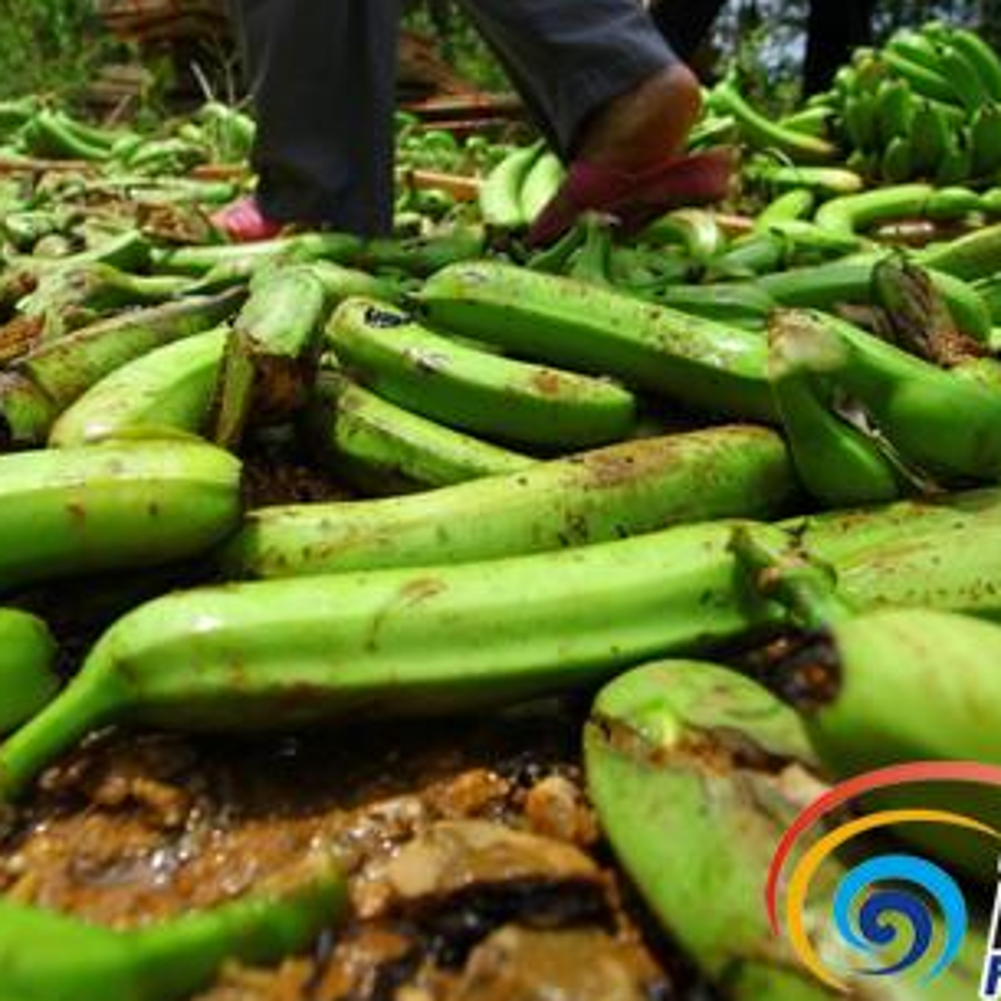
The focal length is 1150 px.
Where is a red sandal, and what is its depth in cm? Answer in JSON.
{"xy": [635, 191], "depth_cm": 114.4}
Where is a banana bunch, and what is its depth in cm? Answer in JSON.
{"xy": [923, 106], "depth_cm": 147.9}
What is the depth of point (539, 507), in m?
0.626
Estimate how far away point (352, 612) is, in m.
0.548
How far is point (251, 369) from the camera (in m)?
0.671
